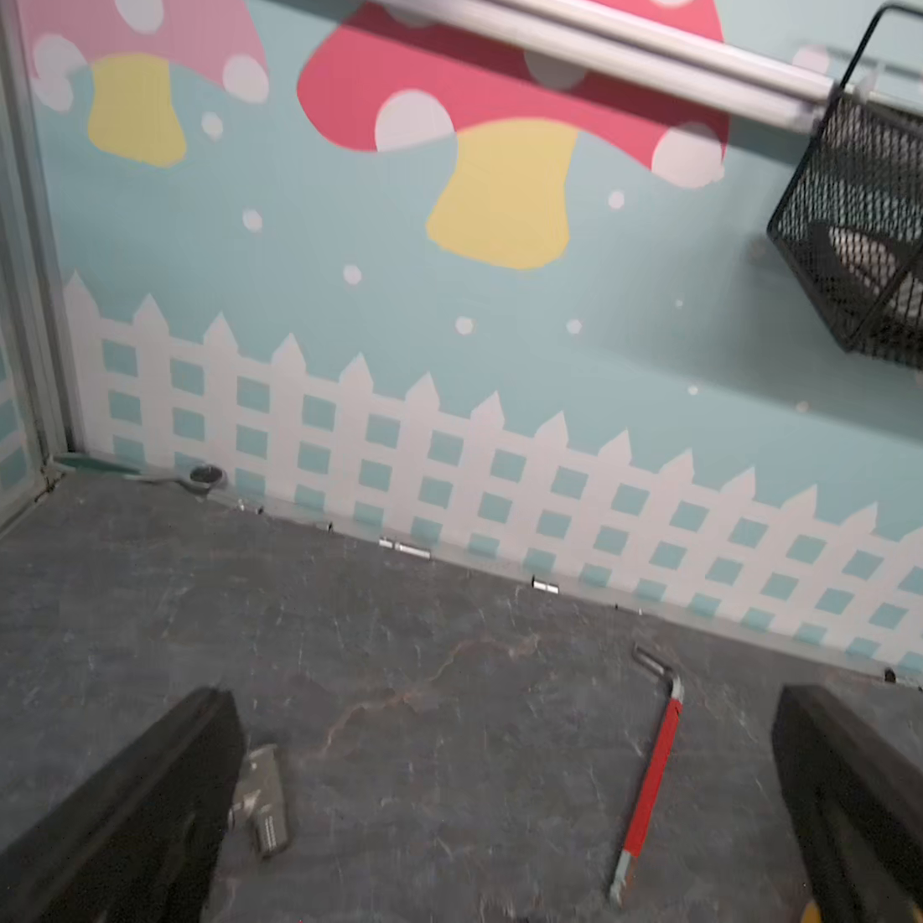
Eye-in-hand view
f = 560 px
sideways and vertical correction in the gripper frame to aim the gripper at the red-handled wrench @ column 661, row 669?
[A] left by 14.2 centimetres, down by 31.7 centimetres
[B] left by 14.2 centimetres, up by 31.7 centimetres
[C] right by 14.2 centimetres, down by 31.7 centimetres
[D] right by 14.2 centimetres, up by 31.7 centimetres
[C] right by 14.2 centimetres, down by 31.7 centimetres
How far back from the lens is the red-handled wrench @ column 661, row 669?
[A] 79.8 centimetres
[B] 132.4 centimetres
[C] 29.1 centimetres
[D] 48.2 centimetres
[D] 48.2 centimetres
